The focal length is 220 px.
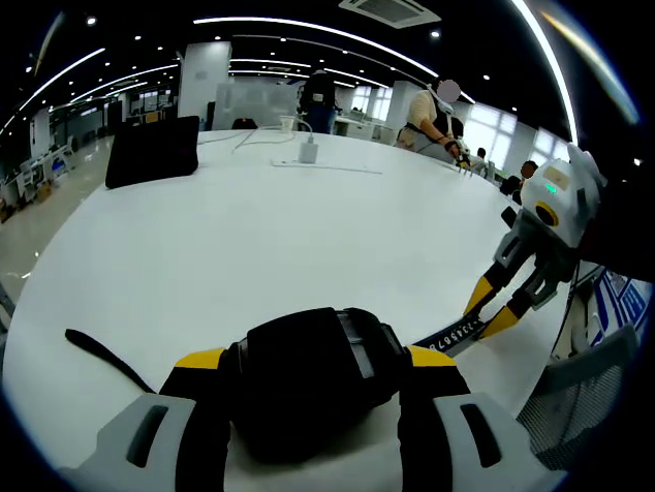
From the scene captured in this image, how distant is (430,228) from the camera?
0.370 m

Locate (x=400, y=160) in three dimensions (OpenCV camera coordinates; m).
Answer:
(0.322, -0.376, 0.878)

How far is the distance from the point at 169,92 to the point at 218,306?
5.802 meters

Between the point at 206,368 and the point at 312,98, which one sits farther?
the point at 312,98

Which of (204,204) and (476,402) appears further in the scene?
(204,204)

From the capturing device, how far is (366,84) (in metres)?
5.269

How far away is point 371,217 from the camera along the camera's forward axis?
0.353 meters

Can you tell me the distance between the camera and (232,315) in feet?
0.538

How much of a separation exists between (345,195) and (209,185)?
0.256m

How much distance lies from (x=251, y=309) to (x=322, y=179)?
0.352 meters

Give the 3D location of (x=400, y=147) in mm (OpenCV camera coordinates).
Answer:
(544, -734, 1451)

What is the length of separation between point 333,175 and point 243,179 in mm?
209

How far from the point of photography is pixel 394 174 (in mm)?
631

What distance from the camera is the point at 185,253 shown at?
0.673ft

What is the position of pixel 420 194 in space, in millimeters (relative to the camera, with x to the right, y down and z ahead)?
(244, -134, 524)

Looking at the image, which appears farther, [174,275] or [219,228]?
[219,228]

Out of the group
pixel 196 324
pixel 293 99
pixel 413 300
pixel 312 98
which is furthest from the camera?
pixel 312 98

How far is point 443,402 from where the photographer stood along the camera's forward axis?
0.174 feet

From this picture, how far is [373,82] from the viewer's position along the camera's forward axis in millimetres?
5142

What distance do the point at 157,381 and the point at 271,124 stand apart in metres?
1.213

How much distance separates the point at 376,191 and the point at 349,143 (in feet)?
2.042

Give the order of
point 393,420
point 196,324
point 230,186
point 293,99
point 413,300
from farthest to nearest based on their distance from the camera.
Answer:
point 293,99
point 230,186
point 413,300
point 196,324
point 393,420

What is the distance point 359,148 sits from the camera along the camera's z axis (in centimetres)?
88.4
